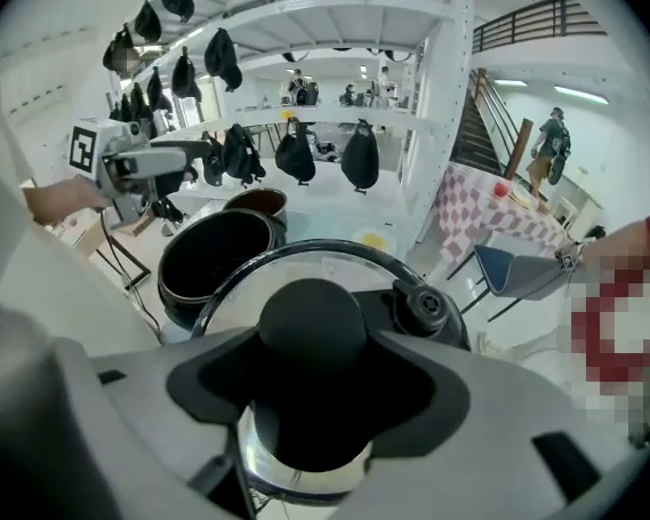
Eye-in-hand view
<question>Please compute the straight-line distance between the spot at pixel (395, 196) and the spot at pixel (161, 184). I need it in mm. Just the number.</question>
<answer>985</answer>
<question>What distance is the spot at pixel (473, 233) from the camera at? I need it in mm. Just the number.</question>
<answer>716</answer>
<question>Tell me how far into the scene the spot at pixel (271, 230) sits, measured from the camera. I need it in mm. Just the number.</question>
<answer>291</answer>
